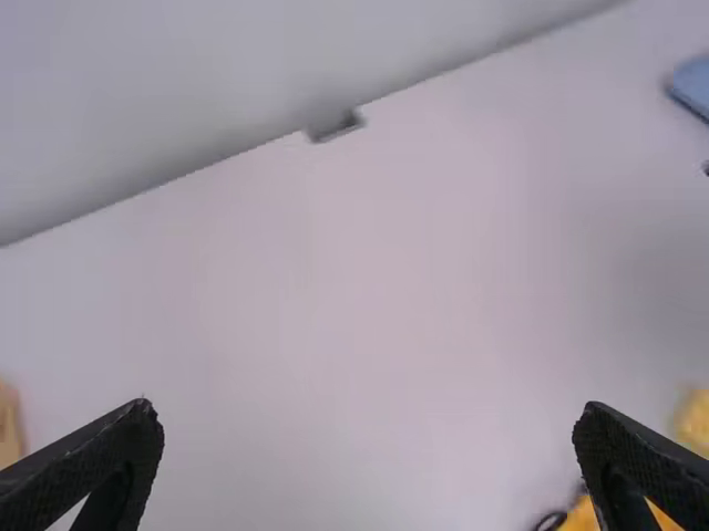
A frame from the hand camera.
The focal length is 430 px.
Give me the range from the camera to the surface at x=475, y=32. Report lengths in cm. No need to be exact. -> Its depth is about 53 cm.
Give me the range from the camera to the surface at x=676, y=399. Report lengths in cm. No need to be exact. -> Its depth is about 33 cm.
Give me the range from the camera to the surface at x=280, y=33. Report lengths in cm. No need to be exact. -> Its depth is about 41 cm.
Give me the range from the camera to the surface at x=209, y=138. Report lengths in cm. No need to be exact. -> Its depth is about 45 cm.
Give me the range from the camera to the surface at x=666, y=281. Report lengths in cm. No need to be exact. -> Its depth is about 38 cm.
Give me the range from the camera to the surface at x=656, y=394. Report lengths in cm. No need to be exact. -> Its depth is about 33 cm.
